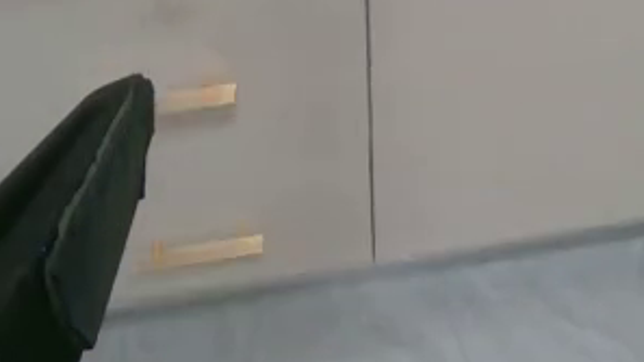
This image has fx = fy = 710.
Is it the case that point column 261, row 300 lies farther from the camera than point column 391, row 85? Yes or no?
yes
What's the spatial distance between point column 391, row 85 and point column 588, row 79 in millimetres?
239
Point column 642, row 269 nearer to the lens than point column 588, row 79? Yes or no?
no
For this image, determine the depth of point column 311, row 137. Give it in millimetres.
781
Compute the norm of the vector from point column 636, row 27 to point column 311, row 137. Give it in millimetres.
377
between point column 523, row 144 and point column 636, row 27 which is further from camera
point column 523, row 144
